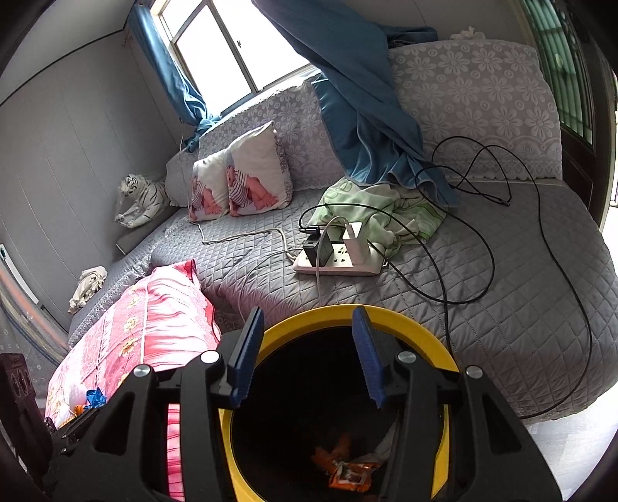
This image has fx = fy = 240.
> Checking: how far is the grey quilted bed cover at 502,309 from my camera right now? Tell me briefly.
The grey quilted bed cover at 502,309 appears at a camera distance of 262 millimeters.
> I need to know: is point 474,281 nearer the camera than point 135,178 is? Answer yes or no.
yes
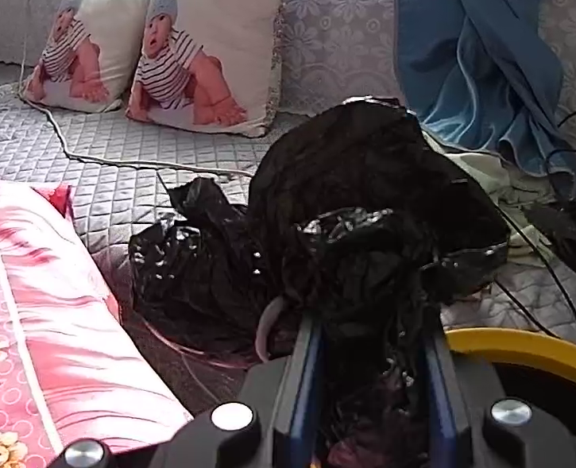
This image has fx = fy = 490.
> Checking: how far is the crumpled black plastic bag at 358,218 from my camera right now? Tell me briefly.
The crumpled black plastic bag at 358,218 appears at a camera distance of 116 millimeters.
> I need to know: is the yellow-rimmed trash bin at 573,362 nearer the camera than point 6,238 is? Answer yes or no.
yes
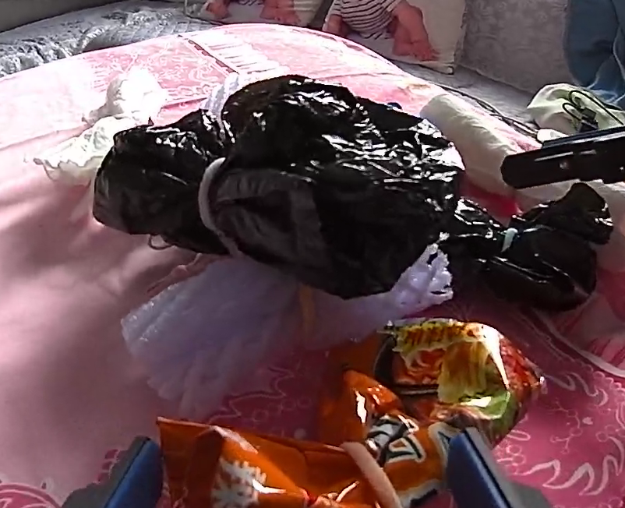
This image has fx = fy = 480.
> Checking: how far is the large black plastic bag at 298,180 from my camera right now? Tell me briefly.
The large black plastic bag at 298,180 appears at a camera distance of 133 millimeters.
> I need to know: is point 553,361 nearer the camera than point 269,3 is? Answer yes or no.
yes
